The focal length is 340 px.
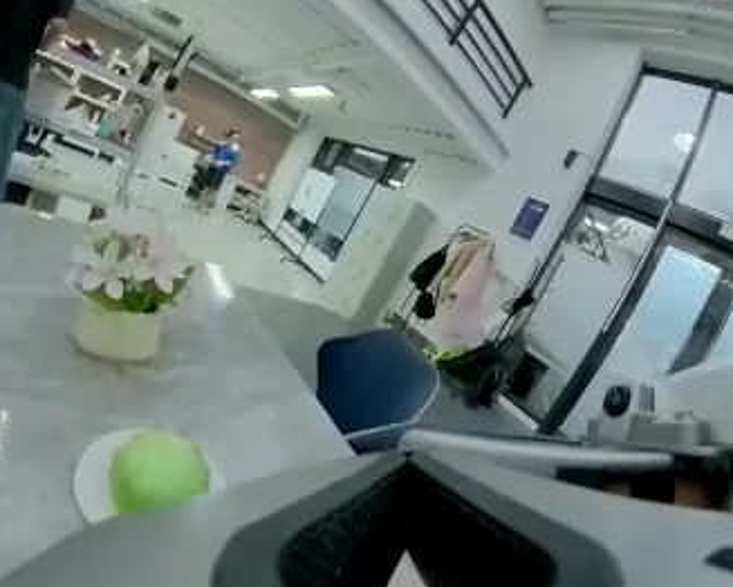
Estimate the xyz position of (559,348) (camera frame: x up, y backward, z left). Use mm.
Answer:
(-547, -3019, -1909)

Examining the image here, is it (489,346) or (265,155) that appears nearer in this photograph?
(489,346)

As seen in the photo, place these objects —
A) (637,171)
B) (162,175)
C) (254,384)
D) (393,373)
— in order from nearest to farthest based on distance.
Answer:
(254,384)
(393,373)
(637,171)
(162,175)

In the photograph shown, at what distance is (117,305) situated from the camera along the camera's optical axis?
39.7 cm

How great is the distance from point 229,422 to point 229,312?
1.137 feet

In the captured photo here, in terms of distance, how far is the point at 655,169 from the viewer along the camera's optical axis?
8.681 feet

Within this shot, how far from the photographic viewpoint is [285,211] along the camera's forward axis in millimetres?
5873

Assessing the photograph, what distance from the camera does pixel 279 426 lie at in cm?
48.1

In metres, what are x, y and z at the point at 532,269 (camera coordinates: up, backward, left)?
(0.230, -2.958, -1.558)

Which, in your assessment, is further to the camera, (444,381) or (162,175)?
(162,175)

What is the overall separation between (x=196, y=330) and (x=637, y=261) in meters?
3.576

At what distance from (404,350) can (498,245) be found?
292.5 cm

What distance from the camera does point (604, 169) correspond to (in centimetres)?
304.3

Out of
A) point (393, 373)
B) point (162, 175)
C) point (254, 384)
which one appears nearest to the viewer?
point (254, 384)

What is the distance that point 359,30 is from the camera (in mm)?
2216

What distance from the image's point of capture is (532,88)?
3581mm

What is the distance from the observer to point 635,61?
2727 millimetres

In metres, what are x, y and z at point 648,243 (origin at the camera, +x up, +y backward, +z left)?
(0.504, -2.583, -2.671)

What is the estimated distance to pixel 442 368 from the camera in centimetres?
309.5

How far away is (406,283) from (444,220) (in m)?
0.919

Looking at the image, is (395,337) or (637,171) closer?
(395,337)

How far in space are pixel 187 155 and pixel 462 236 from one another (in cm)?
431.8

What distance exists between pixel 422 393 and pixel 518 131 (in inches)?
155.85
